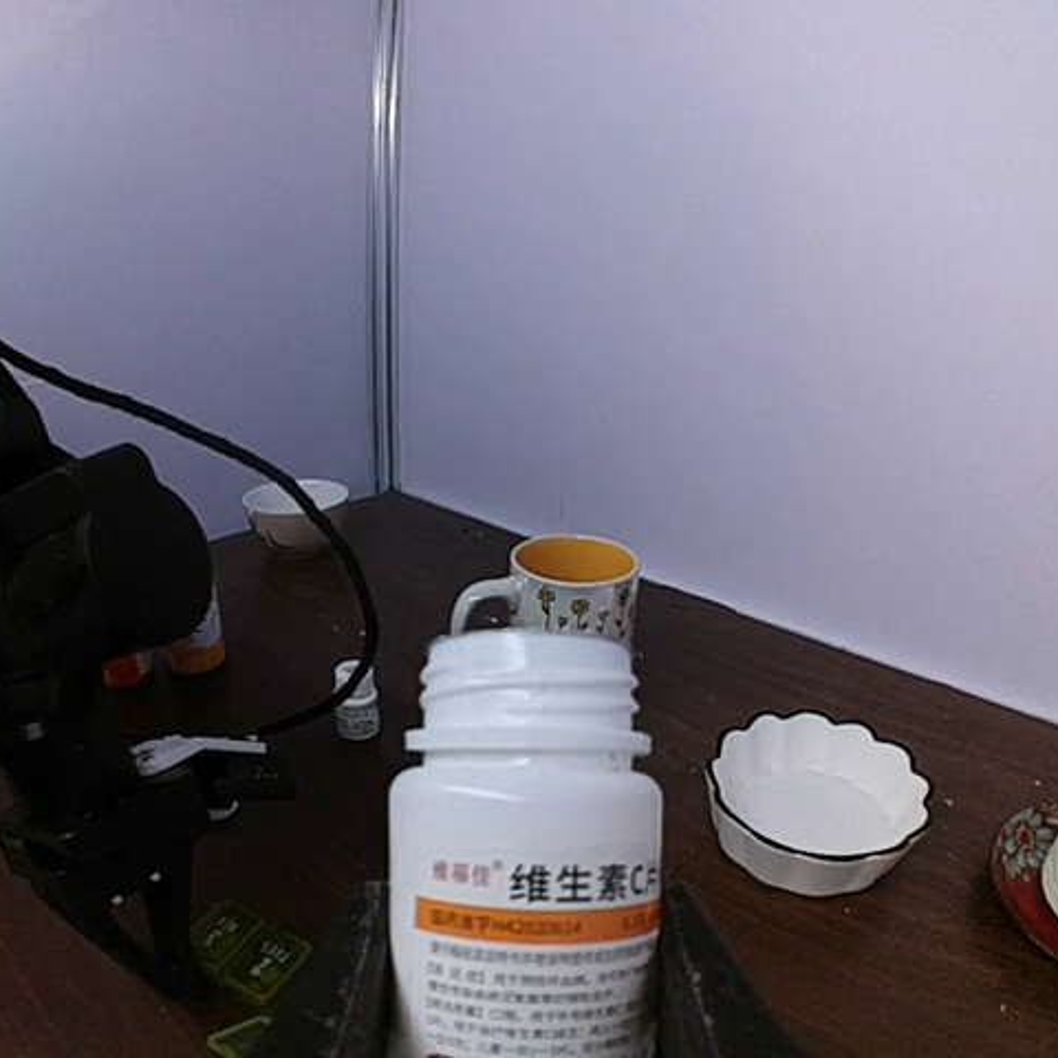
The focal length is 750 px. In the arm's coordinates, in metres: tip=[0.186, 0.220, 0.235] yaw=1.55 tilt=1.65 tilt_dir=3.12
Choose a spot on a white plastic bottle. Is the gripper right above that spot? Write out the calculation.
White plastic bottle: pixel (527, 847)
Where the gripper would land: (529, 925)
Error right in the picture ~ -0.001 m
Error up in the picture ~ -0.009 m (measured in the arm's xy plane; from this camera angle, the point appears above the landing spot)
Picture right, in the arm's axes = (cos(yaw), sin(yaw)) = (cos(1.55), sin(1.55)) = (0.021, 1.000)
Picture up, in the arm's axes = (-sin(yaw), cos(yaw)) = (-1.000, 0.021)
Move = error right * picture right + error up * picture up = -0.001 * (0.021, 1.000) + (-0.009) * (-1.000, 0.021) = (0.009, -0.001) m
Goal = tip + move = (0.186, 0.220) + (0.009, -0.001) = (0.195, 0.219) m
Distance to move = sqrt(0.009**2 + (-0.001)**2) = 0.009 m
Lined up (within 0.02 m)? 0.009 < 0.02, so yes
